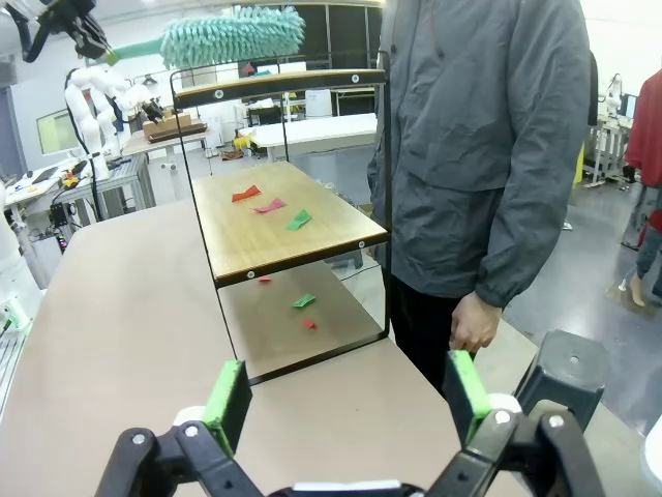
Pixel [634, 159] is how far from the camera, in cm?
approximately 141.8 cm
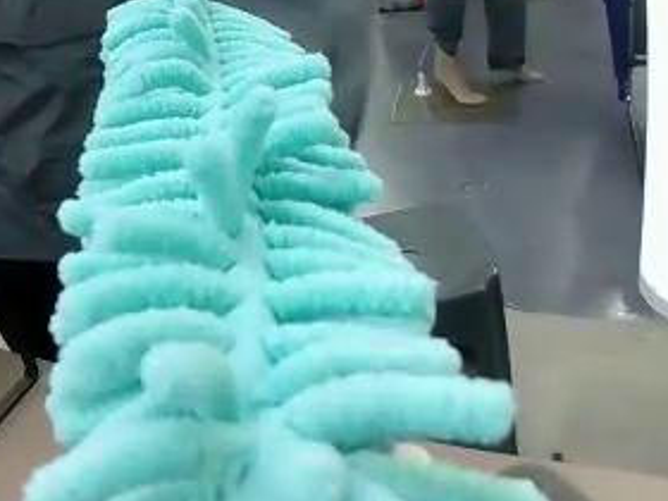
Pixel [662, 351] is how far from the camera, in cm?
approximately 159.8 cm
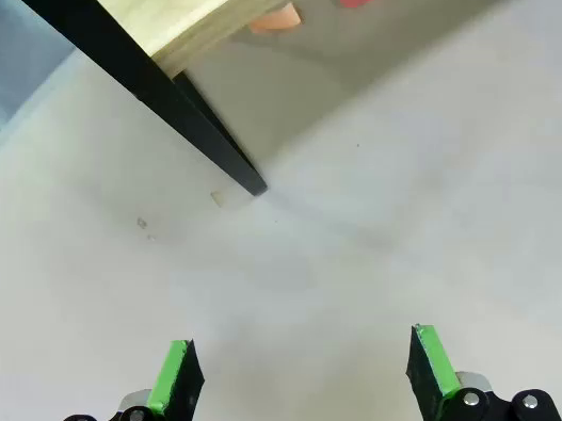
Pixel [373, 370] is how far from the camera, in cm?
approximately 22.3 cm
